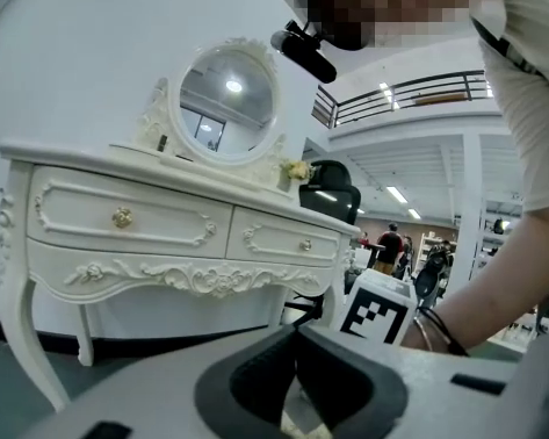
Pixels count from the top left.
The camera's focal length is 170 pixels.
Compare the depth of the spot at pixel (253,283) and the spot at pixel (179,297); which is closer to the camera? The spot at pixel (253,283).
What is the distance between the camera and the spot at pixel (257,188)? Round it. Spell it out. Seventy-two centimetres.
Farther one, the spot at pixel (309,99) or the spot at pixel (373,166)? The spot at pixel (373,166).
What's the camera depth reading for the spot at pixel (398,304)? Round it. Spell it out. Twelve centimetres.
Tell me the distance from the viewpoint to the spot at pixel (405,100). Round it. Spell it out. Two hundred twenty-three centimetres.
